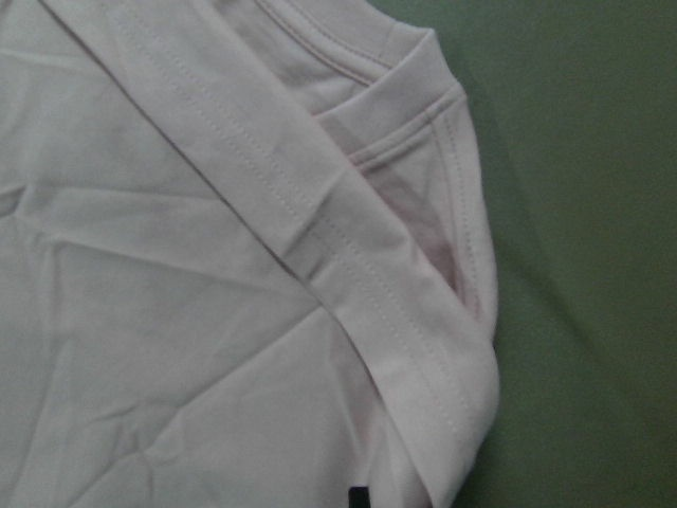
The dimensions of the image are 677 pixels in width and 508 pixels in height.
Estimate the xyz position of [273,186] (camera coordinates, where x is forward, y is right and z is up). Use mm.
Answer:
(161, -22, 22)

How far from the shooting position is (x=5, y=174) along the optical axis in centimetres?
16.4

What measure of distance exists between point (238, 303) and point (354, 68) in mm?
86

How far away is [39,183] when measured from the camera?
0.540 feet

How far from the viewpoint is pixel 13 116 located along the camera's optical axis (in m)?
0.165

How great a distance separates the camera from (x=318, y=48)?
15.9cm

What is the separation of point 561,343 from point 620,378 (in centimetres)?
2.2

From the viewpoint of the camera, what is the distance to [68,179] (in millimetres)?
165

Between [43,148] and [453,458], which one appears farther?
[43,148]

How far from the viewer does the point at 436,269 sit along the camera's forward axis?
0.160 meters

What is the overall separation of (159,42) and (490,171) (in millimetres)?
117

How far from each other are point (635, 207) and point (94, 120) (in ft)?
0.595

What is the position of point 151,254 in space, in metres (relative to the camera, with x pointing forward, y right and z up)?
(0.165, -0.063, -0.001)

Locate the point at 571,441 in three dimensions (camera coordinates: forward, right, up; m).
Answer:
(0.158, 0.075, -0.061)

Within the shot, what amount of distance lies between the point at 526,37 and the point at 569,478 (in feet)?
0.472

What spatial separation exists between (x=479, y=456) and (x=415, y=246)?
7.1 cm

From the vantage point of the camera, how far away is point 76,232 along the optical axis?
6.50 inches

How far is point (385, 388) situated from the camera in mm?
154

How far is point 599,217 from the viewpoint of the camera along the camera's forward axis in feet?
0.520
